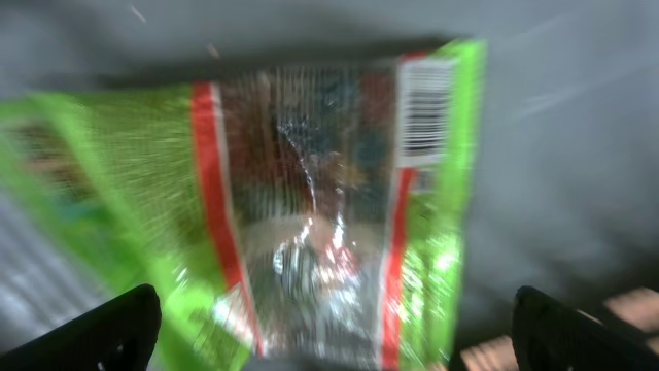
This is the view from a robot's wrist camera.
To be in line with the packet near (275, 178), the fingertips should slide 0.023 m left.
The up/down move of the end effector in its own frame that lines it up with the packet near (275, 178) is 0.014 m up.
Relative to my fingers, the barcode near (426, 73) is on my right.
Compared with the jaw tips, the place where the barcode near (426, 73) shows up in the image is higher.
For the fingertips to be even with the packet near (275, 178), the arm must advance 0.056 m.
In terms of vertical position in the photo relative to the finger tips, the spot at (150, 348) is further down.
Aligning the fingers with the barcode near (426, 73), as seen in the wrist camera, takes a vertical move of 0.055 m up.
